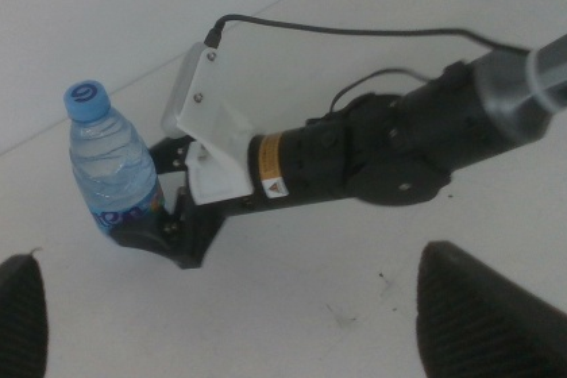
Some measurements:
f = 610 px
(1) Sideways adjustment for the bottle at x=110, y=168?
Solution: left 8.4 cm
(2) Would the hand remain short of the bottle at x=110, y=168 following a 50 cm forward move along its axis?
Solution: no
